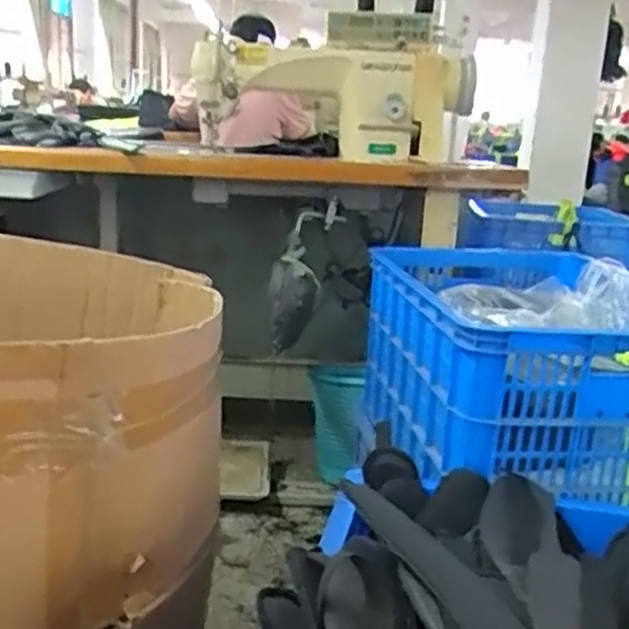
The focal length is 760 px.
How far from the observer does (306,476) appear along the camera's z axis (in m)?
1.812

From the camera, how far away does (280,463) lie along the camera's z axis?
1865mm

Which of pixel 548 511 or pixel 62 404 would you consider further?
pixel 548 511

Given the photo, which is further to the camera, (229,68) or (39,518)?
(229,68)

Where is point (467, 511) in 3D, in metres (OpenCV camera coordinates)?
(0.173, 0.223, 0.869)

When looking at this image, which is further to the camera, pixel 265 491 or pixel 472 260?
pixel 265 491

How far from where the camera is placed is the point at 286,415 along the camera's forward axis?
6.647ft

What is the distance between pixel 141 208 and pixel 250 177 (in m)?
0.520

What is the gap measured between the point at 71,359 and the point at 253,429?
146.5cm

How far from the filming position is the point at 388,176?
147.6 centimetres

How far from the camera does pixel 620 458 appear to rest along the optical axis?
0.986 m

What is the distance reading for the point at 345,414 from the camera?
5.322 ft

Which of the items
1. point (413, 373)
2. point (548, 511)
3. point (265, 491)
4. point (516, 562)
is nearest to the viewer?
point (516, 562)

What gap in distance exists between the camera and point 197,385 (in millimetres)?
765

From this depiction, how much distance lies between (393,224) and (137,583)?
1.226 metres

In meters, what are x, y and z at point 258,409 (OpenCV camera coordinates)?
(-0.151, 0.257, 2.049)

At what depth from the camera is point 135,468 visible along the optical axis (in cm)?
67.8

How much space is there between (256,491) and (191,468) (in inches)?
36.01

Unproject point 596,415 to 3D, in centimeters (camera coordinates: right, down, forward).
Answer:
(35.8, 12.9, 98.2)

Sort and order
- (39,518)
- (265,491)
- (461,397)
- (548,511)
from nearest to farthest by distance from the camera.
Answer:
(39,518) → (548,511) → (461,397) → (265,491)

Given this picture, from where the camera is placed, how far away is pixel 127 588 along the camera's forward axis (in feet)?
2.286

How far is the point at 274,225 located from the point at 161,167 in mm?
397

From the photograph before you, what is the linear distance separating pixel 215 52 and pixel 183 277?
72.3cm
